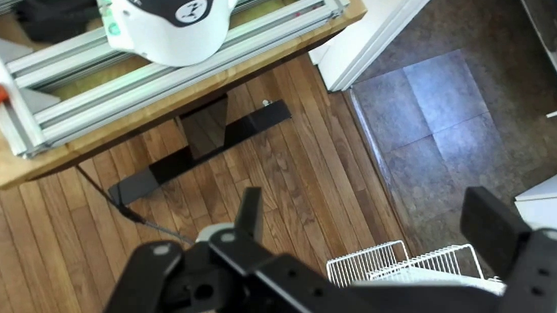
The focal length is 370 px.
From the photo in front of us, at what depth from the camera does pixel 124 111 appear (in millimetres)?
530

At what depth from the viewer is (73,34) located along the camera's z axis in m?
0.512

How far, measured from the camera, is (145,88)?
521mm

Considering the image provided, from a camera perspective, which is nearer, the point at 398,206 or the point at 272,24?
the point at 272,24

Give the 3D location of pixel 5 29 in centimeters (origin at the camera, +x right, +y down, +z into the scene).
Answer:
(-35.4, -16.5, 50.1)

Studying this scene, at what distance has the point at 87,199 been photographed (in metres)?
1.270

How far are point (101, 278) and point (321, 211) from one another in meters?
0.775

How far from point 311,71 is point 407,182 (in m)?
0.580

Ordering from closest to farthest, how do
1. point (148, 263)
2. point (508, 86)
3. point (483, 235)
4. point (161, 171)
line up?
point (148, 263), point (483, 235), point (161, 171), point (508, 86)

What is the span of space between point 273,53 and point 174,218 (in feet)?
2.887

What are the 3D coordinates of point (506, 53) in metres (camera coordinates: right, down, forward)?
(1.006, -0.458, 1.606)

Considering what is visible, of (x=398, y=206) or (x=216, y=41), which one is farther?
(x=398, y=206)

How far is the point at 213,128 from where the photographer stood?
899mm

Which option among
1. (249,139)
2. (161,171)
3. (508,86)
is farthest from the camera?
(508,86)

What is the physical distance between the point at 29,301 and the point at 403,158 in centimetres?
138.5

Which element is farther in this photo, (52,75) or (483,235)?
(52,75)

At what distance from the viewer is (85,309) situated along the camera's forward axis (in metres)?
1.223

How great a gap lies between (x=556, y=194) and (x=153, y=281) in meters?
1.550

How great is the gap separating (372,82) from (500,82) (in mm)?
587

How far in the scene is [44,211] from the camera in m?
1.251

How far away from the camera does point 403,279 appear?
123.8 cm

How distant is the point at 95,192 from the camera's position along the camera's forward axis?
1.276 metres

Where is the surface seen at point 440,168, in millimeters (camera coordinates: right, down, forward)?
(662, 50, 1492)
